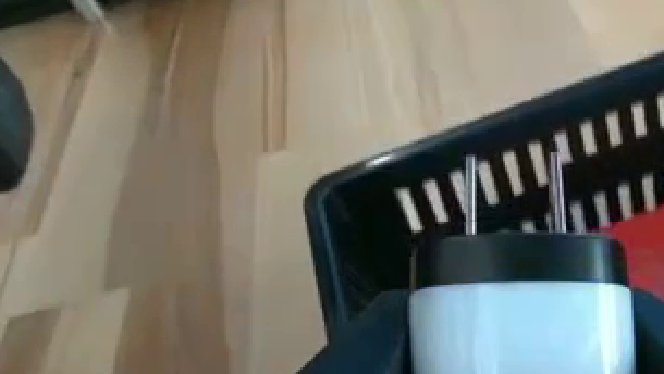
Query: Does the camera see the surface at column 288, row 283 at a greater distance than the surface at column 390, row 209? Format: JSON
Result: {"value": true}
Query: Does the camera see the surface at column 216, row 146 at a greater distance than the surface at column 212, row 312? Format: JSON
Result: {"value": true}
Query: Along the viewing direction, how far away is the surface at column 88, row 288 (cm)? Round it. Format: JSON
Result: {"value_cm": 26}
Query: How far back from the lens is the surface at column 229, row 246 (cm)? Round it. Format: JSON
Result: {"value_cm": 25}
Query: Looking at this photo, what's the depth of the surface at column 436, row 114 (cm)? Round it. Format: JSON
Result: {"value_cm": 26}
